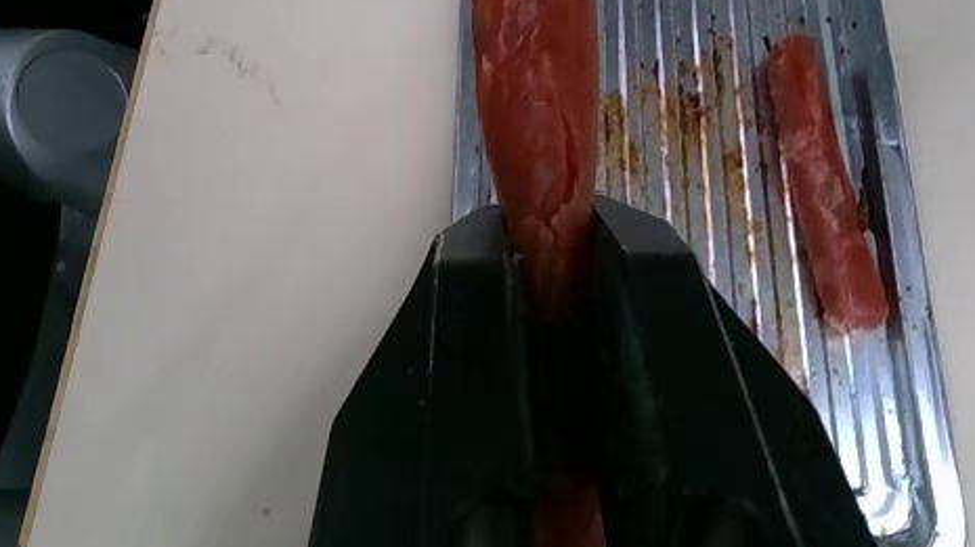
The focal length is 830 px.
Prompt: Along the camera axes (x right, y down, z forward), how far is the sausage from the camera in each direction? Give signed values in metres.
Response: (0.102, 0.041, 0.245)

